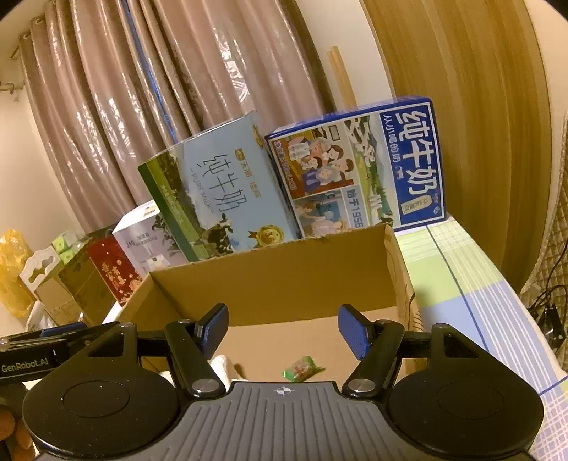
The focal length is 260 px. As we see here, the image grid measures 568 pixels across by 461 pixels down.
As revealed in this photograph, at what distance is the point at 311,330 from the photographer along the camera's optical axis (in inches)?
13.47

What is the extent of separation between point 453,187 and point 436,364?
1.891 ft

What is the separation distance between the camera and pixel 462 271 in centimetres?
32.2

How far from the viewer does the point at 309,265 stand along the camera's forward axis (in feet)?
0.99

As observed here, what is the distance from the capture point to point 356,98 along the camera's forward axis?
696 mm

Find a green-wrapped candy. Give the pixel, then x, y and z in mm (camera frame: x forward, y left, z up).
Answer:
(301, 367), at (288, -22, -143)

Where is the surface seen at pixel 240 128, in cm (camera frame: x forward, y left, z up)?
(35.3, 6.2, 16.8)

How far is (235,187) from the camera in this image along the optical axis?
403 millimetres

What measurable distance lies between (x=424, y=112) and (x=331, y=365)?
0.39 metres

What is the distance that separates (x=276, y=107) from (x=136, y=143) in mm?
796

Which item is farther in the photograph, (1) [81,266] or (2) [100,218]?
(2) [100,218]

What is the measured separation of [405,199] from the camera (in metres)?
0.42

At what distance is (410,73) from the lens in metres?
0.39

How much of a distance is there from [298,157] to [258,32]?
108.1cm

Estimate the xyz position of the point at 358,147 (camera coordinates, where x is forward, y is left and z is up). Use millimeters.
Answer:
(389, -118, 154)

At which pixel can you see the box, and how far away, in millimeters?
[269,287], 332 millimeters

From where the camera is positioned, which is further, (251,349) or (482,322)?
(251,349)

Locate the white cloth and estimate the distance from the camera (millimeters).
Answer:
[222, 366], 292 millimeters

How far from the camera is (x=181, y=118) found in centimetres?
116.9

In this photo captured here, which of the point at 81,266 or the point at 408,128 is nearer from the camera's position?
the point at 408,128
